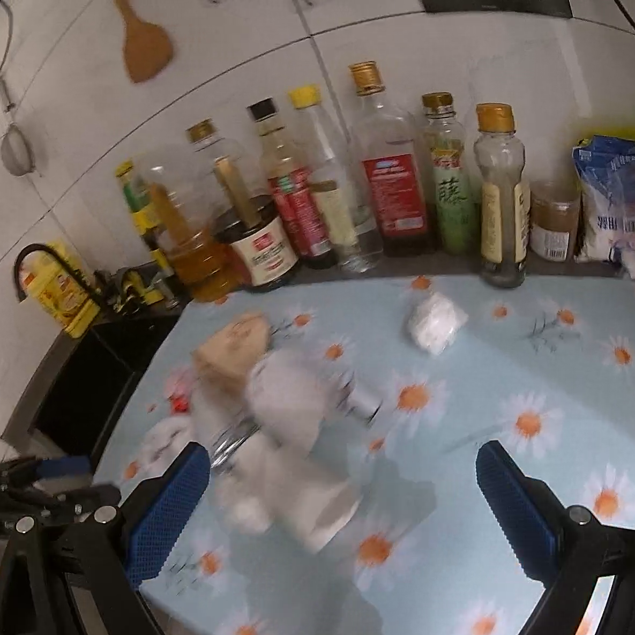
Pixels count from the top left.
Width of the separate white wad at column 435, row 322 greater than 0.1 metres? Return a boolean.
false
The blurred white cup at column 306, row 504 is how far from the separate white wad at column 435, row 322 in m? No need to be exact.
0.19
distance from camera to the separate white wad at column 435, row 322 in m? No need to be exact.
0.29
i need the depth for the blurred white cup at column 306, row 504
I need it in m. No need to be exact.
0.19
